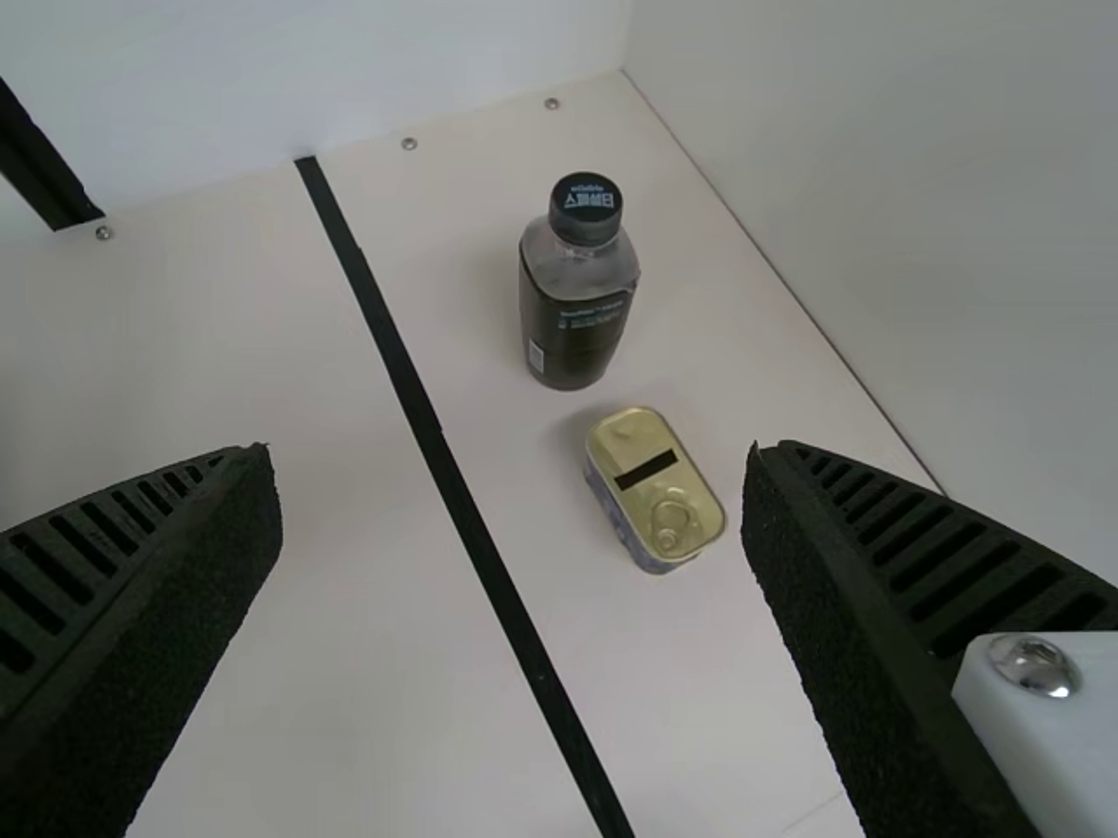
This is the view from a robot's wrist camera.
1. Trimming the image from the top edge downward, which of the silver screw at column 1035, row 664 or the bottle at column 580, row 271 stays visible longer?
the silver screw
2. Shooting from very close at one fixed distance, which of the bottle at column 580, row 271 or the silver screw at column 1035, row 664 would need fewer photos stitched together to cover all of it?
the silver screw
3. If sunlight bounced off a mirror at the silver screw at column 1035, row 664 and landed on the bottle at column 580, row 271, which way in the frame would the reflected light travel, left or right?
left
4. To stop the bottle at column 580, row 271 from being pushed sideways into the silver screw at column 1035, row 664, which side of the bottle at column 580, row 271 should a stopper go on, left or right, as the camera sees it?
right
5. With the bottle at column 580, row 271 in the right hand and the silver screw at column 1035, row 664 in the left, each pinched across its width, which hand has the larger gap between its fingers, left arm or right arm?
right arm
